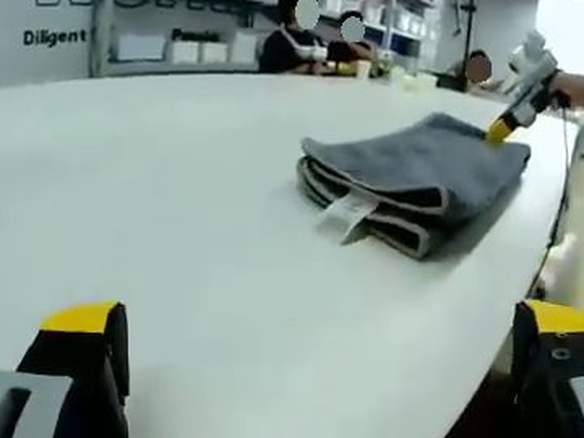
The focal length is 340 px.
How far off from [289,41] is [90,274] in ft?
6.03

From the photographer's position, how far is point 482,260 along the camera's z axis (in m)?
0.23

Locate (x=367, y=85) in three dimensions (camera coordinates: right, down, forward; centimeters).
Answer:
(32.3, -57.0, 137.2)

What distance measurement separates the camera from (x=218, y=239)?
23.3 centimetres

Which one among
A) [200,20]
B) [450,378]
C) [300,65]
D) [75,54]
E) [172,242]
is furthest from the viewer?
[200,20]

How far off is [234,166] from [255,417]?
0.28 meters

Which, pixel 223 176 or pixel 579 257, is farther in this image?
pixel 579 257

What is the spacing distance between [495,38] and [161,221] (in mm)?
6582

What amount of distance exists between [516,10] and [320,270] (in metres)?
6.62

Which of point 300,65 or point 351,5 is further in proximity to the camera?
point 351,5

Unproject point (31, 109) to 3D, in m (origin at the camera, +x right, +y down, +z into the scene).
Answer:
(-0.524, -0.184, 0.513)

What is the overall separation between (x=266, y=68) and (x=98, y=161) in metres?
1.63

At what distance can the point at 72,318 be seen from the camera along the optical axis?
0.09 m

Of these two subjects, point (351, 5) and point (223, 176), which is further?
point (351, 5)

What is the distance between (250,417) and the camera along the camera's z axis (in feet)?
0.39

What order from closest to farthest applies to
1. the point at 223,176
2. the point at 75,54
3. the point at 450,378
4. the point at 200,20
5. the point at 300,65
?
the point at 450,378 → the point at 223,176 → the point at 300,65 → the point at 75,54 → the point at 200,20

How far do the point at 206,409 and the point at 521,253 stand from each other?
0.819 feet

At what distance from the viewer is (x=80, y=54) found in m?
2.05

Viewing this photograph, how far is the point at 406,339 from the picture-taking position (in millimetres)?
162

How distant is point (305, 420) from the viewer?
0.12 metres

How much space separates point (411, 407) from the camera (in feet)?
0.41

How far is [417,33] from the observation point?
12.390ft

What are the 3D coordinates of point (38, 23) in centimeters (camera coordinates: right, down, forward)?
(-191.2, -128.4, 168.9)
